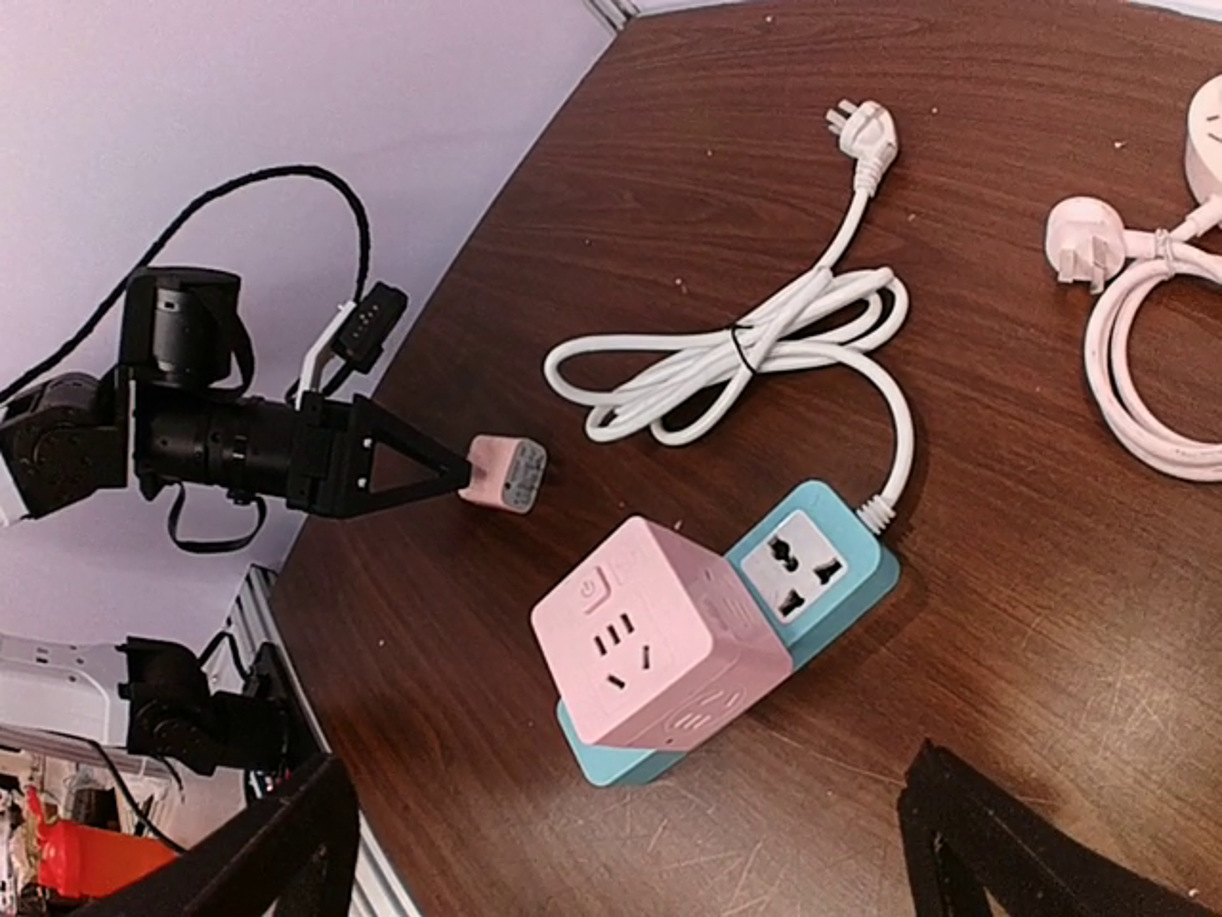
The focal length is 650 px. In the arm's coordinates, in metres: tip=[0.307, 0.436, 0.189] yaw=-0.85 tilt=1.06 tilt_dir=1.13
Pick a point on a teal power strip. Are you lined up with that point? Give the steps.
Teal power strip: pixel (871, 574)
Spot straight below the gripper: (893, 773)
Offset right in the picture ≈ 0.009 m (measured in the arm's xy plane; from this camera angle, the point appears left of the landing spot)
Offset up in the picture ≈ 0.074 m
Picture right, in the arm's axes = (cos(yaw), sin(yaw)) = (cos(-0.85), sin(-0.85)) = (0.660, -0.751)
Picture up, in the arm's axes = (-sin(yaw), cos(yaw)) = (0.751, 0.660)
Move = offset right · picture right + offset up · picture up = 0.009 · (0.660, -0.751) + 0.074 · (0.751, 0.660) = (0.062, 0.042) m
Goal = tip + move = (0.307, 0.436) + (0.062, 0.042) = (0.369, 0.478) m
Distance to move = √(0.062² + 0.042²) = 0.075 m
Lined up (within 0.02 m)? 0.075 ≥ 0.02, so no
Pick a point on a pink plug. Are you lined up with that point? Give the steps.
Pink plug: pixel (659, 644)
Spot straight below the gripper: (893, 773)
Offset right in the picture ≈ -0.046 m
Offset up in the picture ≈ 0.047 m
Picture right, in the arm's axes = (cos(yaw), sin(yaw)) = (cos(-0.85), sin(-0.85)) = (0.660, -0.751)
Picture up, in the arm's axes = (-sin(yaw), cos(yaw)) = (0.751, 0.660)
Move = offset right · picture right + offset up · picture up = -0.046 · (0.660, -0.751) + 0.047 · (0.751, 0.660) = (0.005, 0.066) m
Goal = tip + move = (0.307, 0.436) + (0.005, 0.066) = (0.312, 0.502) m
Distance to move = √(0.005² + 0.066²) = 0.066 m
Lined up (within 0.02 m)? 0.066 ≥ 0.02, so no
